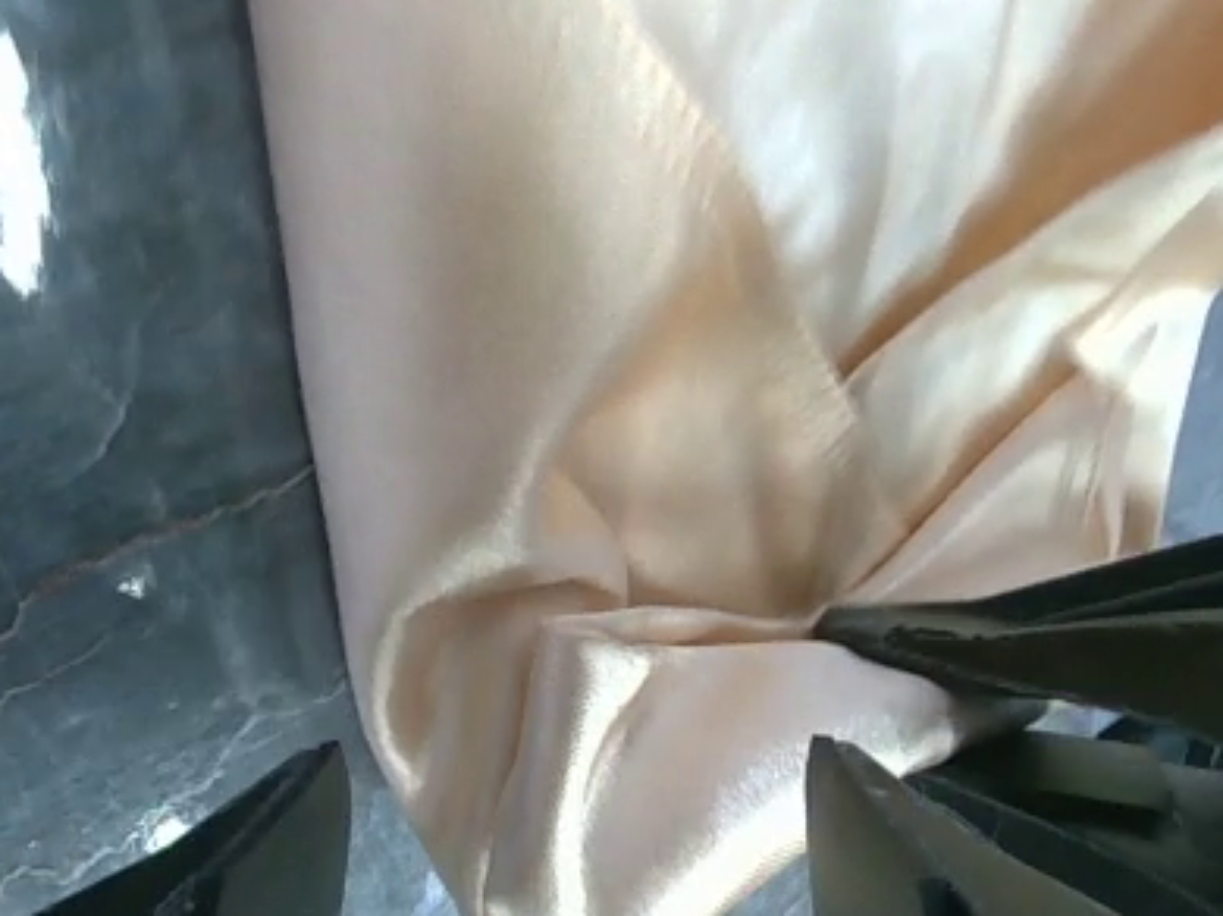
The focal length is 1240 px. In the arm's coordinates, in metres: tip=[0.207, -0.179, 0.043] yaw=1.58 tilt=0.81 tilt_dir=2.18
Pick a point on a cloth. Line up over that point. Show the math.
Cloth: pixel (769, 224)
Where the gripper would land: (449, 692)
Error right in the picture ~ 0.069 m
Error up in the picture ~ 0.054 m
Picture right, in the arm's axes = (cos(yaw), sin(yaw)) = (cos(1.58), sin(1.58)) = (-0.009, 1.000)
Picture up, in the arm's axes = (-sin(yaw), cos(yaw)) = (-1.000, -0.009)
Move = error right * picture right + error up * picture up = 0.069 * (-0.009, 1.000) + 0.054 * (-1.000, -0.009) = (-0.055, 0.069) m
Target = tip + move = (0.207, -0.179) + (-0.055, 0.069) = (0.152, -0.110) m
Length of the move = sqrt((-0.055)**2 + 0.069**2) = 0.088 m
Lined up already (within 0.02 m)? 0.088 >= 0.02, so no
